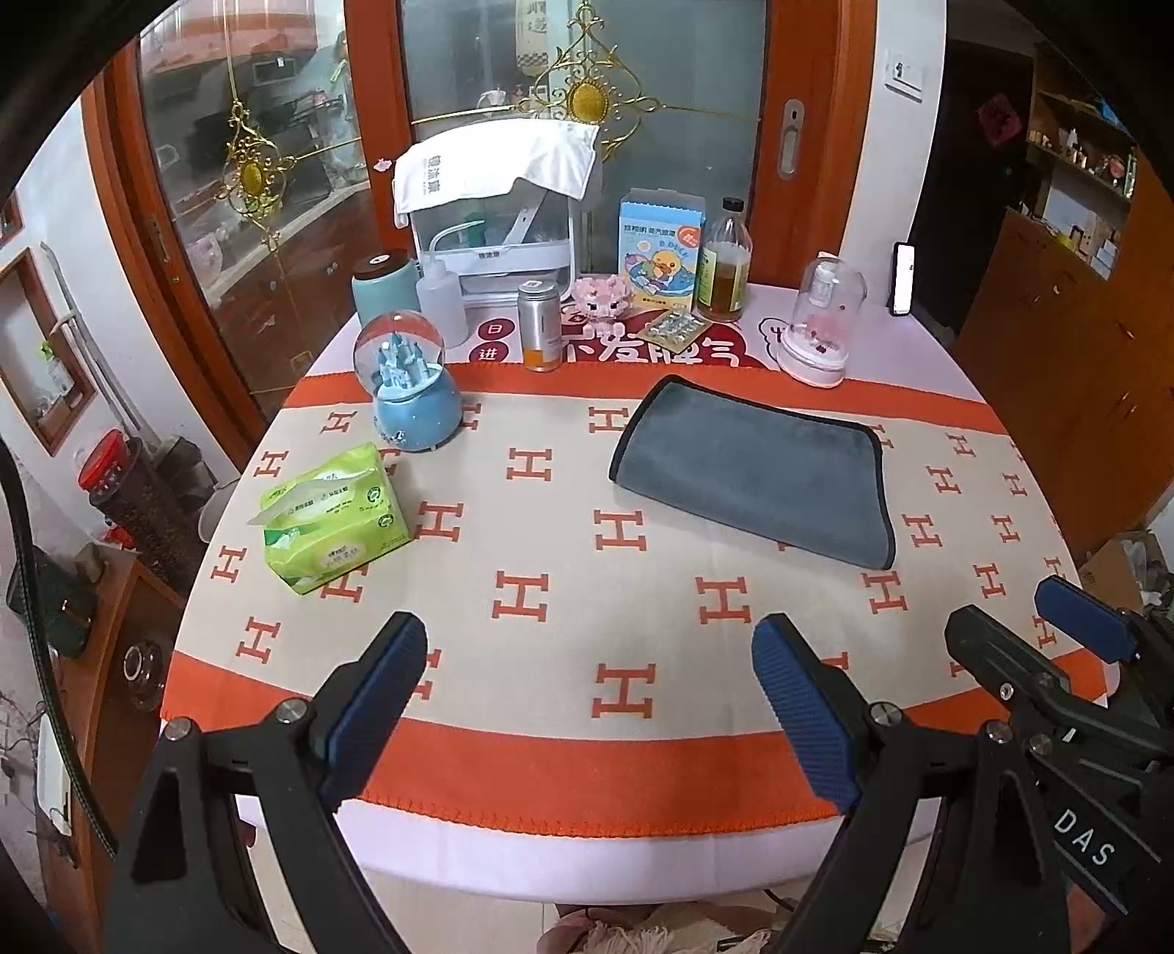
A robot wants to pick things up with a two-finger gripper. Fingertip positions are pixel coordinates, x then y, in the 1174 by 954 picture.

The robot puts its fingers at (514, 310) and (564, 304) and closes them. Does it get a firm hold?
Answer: Yes

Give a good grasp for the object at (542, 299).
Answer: [[514, 307], [564, 313]]

